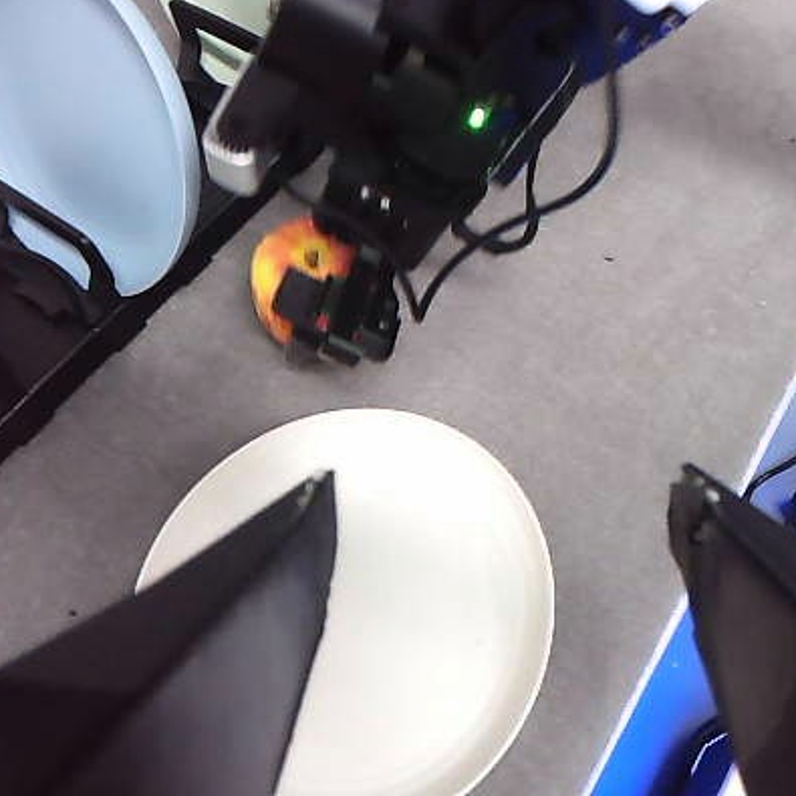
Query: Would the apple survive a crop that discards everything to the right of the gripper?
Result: yes
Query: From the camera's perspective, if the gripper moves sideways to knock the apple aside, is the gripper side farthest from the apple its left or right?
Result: right
